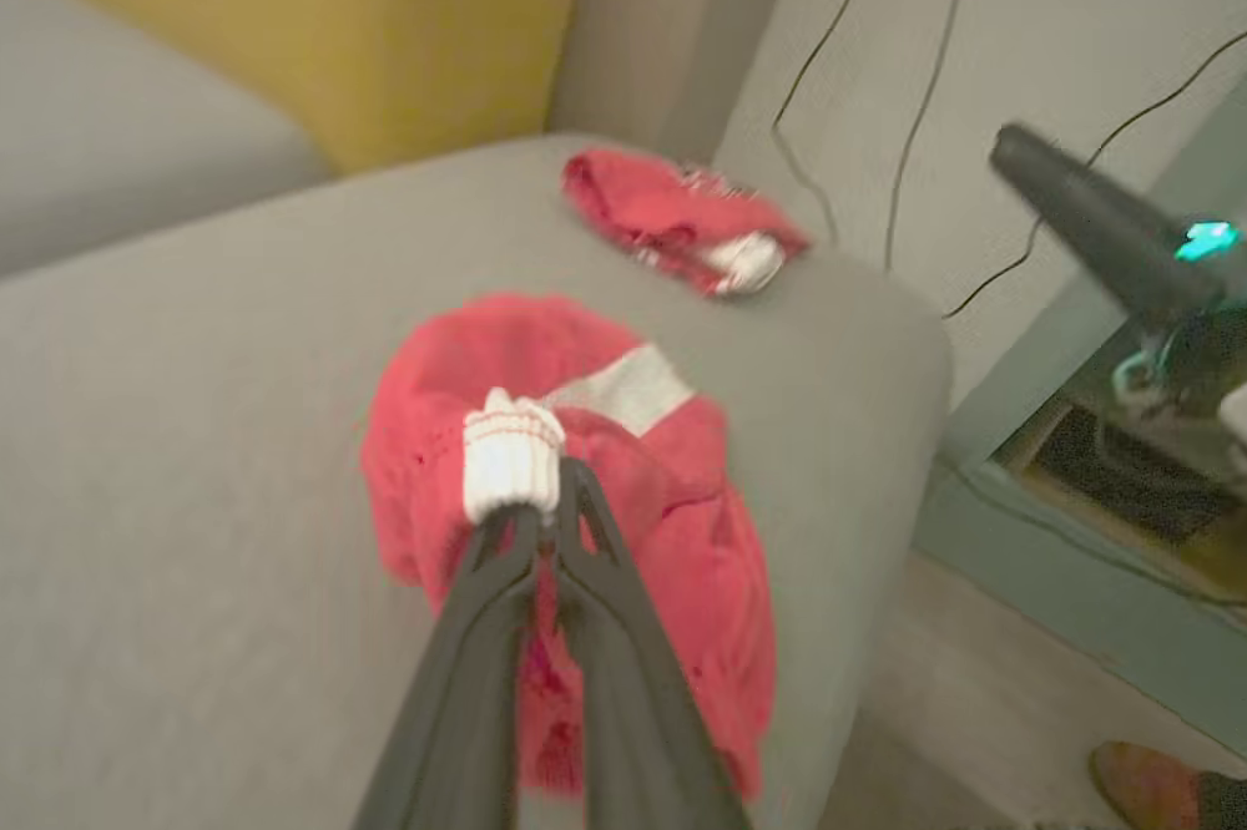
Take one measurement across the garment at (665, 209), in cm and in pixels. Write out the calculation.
Actual span ~ 18.2 cm
Edges: (570, 160), (779, 269)
Span in the image = sqrt((779 - 570)**2 + (269 - 160)**2) = 236 px
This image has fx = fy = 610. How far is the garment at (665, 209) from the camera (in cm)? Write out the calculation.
Distance = focal length * actual span / span in the image = 610 * 18.2 / 236 = 47.0 cm
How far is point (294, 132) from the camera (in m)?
0.622
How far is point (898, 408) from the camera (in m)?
0.437
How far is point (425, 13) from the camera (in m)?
0.600
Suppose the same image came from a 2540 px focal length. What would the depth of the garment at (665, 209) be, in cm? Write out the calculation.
Distance = focal length * actual span / span in the image = 2540 * 18.2 / 236 = 195.9 cm
